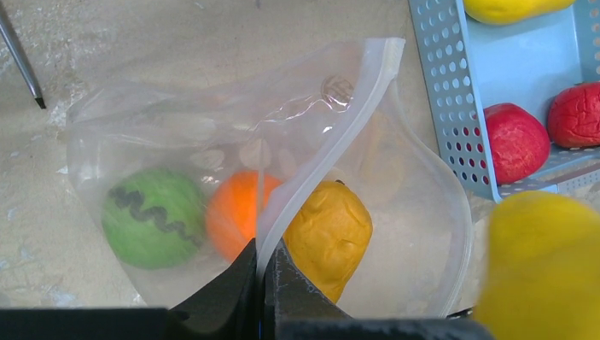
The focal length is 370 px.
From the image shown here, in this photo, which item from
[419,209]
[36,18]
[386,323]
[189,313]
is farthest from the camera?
[419,209]

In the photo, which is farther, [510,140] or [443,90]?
[443,90]

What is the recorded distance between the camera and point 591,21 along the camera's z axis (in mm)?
400

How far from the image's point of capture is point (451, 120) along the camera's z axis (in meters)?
0.353

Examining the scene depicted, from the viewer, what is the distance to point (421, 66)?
38.2cm

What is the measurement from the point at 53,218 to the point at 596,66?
570mm

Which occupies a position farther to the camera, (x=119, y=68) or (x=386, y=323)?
(x=119, y=68)

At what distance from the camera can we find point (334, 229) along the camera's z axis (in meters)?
0.237

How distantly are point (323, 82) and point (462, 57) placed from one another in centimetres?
12.1

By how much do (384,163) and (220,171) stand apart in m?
0.166

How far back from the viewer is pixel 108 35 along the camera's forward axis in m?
0.314

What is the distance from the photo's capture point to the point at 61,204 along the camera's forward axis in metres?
0.316

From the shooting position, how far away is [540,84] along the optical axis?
41.3 cm

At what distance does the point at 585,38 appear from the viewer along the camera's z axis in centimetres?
41.0

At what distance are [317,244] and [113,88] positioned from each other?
0.749ft

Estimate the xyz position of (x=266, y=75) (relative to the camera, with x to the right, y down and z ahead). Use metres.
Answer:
(-0.032, -0.089, 0.347)

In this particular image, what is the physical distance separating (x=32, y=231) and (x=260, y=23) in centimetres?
27.8

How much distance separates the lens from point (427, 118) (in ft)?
1.279

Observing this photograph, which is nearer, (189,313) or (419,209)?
(189,313)

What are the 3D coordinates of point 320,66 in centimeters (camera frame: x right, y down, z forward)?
(1.9, -9.9, 35.5)

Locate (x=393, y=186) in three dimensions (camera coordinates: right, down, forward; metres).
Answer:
(0.098, 0.018, 0.388)

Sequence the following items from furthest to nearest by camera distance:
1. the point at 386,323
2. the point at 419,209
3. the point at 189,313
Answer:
1. the point at 419,209
2. the point at 189,313
3. the point at 386,323

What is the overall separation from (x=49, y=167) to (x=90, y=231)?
67 mm
